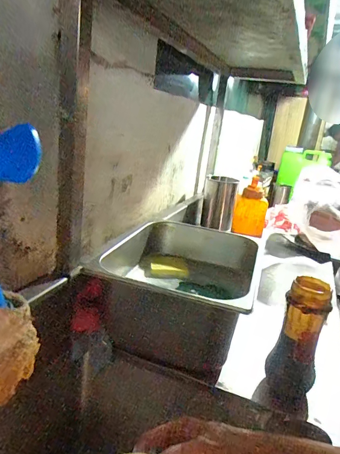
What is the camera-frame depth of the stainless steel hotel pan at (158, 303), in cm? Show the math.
Opposite edges: (98, 255), (251, 311)
True size across the line of sight ≈ 30.3 cm
Size in the image = √((251 - 98)² + (311 - 255)²) = 163 px
Focal length ≈ 340 px
Depth = focal length · true size / size in the image = 340 · 30.3 / 163 = 63.2 cm
